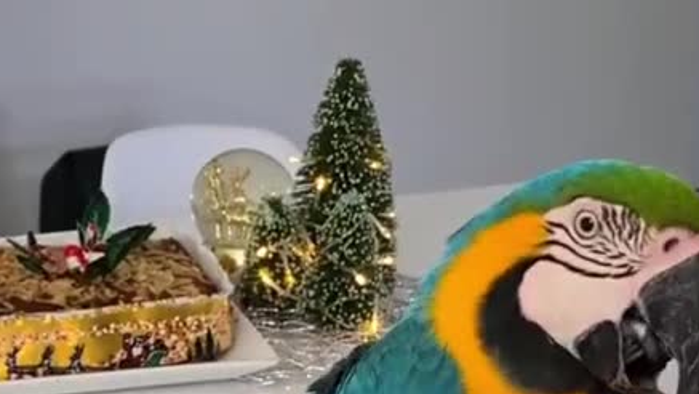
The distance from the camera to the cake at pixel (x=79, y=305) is 153 cm.
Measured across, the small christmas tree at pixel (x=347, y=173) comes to 7 cm.
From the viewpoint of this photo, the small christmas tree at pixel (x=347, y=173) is 166 cm away.
